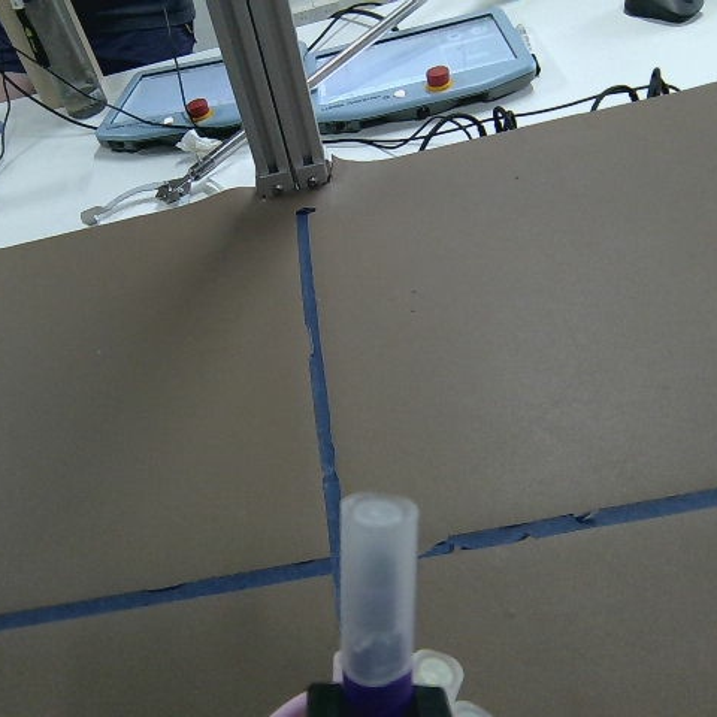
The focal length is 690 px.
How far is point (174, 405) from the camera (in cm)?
48.5
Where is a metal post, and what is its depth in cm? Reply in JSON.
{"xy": [272, 90], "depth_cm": 56.7}
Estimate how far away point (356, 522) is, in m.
0.135
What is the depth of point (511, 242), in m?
0.529
